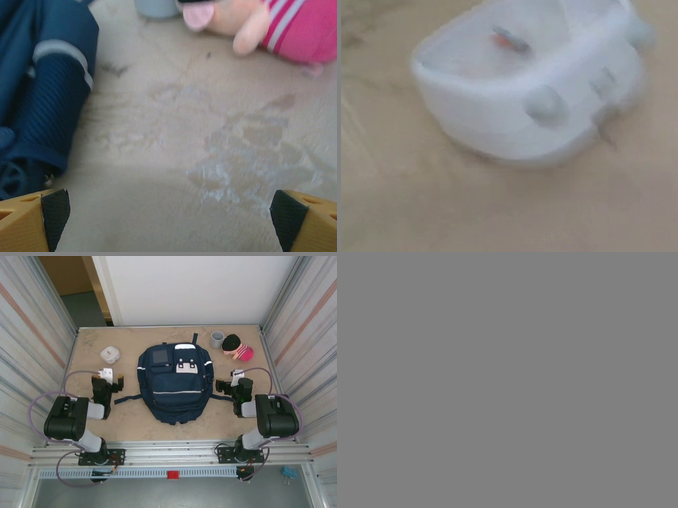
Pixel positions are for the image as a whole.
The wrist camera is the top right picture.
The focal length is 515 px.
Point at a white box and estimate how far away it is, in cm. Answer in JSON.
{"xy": [529, 69], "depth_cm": 20.1}
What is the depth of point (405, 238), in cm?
21.4
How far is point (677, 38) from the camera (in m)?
0.279
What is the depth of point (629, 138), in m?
0.231
